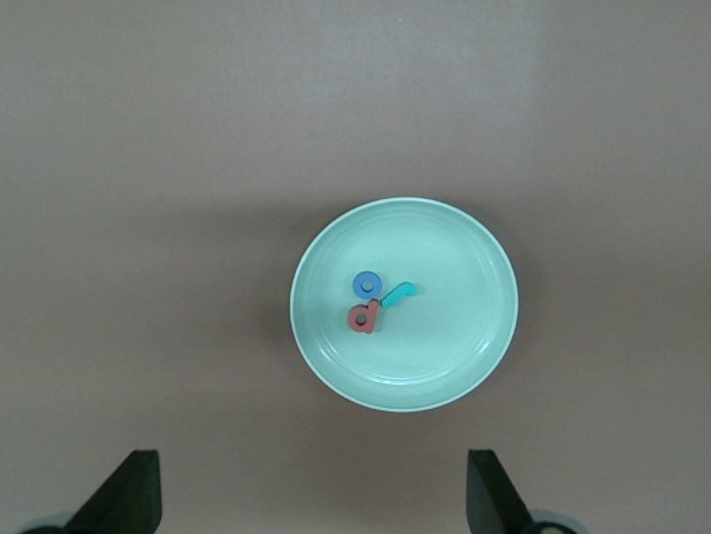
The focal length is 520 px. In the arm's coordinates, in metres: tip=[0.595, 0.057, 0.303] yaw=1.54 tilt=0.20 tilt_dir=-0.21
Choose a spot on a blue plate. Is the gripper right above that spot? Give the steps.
Blue plate: at (434, 345)
Going straight down, the gripper lands at: (348, 237)
Offset right in the image ≈ 0.077 m
Offset up in the image ≈ -0.104 m
Image right, in the arm's axes = (cos(yaw), sin(yaw)) = (cos(1.54), sin(1.54)) = (0.031, 1.000)
Image up, in the arm's axes = (-sin(yaw), cos(yaw)) = (-1.000, 0.031)
Move = offset right × image right + offset up × image up = 0.077 × (0.031, 1.000) + (-0.104) × (-1.000, 0.031) = (0.106, 0.074) m
New position = tip + move = (0.595, 0.057) + (0.106, 0.074) = (0.701, 0.131) m
Length of the move = √(0.106² + 0.074²) = 0.129 m
Lined up (within 0.02 m)? 0.129 ≥ 0.02, so no
